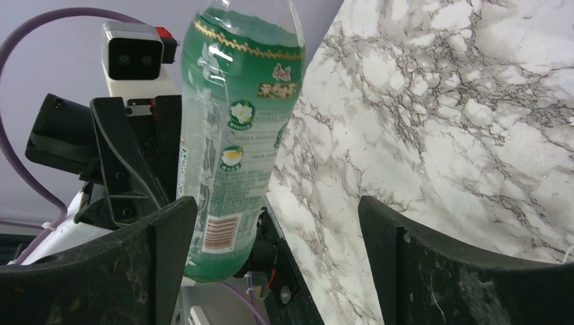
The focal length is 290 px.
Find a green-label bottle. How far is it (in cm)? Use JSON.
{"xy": [244, 44], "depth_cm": 12.1}
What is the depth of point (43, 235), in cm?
38.1
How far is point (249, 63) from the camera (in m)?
0.123
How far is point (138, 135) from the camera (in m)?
0.258
